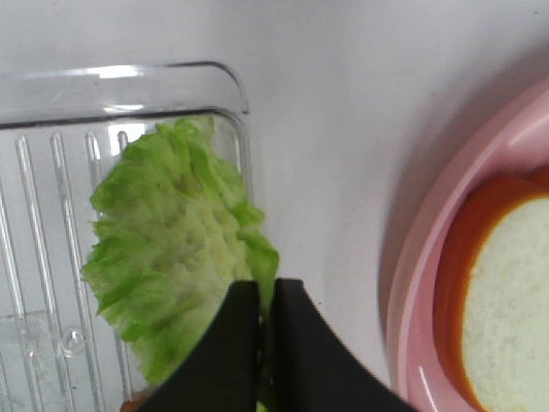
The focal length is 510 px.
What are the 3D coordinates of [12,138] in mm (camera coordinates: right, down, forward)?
(-87, -22, 167)

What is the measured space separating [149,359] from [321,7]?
0.139 meters

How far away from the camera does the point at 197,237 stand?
0.172 meters

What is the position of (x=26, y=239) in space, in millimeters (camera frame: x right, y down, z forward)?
(-86, 12, 177)

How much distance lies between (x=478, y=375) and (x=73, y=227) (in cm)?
15.5

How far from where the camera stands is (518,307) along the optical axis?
18.6 cm

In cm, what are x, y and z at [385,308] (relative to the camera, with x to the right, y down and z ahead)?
(4.4, 4.0, 20.5)

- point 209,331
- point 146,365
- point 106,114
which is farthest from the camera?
point 146,365

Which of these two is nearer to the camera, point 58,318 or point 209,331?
point 209,331

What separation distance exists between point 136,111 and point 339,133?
2.82 inches

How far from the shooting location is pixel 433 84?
0.602 feet

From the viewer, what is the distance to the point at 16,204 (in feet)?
0.567

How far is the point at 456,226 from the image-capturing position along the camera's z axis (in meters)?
0.189

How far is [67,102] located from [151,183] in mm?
38

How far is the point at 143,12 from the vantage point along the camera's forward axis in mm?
163

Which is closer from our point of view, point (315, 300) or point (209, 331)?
point (209, 331)

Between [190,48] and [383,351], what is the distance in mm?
140

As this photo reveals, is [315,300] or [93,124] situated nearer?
[93,124]

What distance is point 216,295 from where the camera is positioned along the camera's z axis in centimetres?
18.0

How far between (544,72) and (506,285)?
0.260ft

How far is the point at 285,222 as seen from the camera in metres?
0.190

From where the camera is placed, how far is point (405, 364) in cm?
18.1

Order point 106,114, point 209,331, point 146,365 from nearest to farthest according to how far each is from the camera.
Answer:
point 209,331 → point 106,114 → point 146,365
